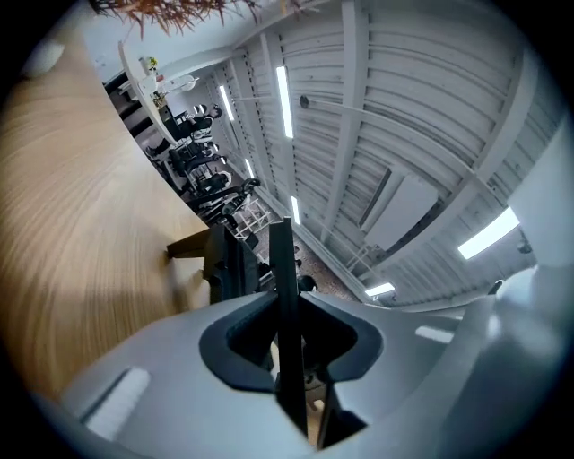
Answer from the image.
closer one (the spot at (320, 254), the spot at (357, 235)):
the spot at (357, 235)
viewer distance to the spot at (247, 225):
16.3 feet
which farther the spot at (351, 175) or the spot at (322, 231):
the spot at (322, 231)
the spot at (301, 128) range from camera:
8.5 feet
depth reading for the spot at (265, 220):
17.1 feet
distance between the spot at (357, 235) and the spot at (320, 254):
5.1 feet
Distance (the spot at (322, 231), the spot at (247, 225)):
9.0 feet
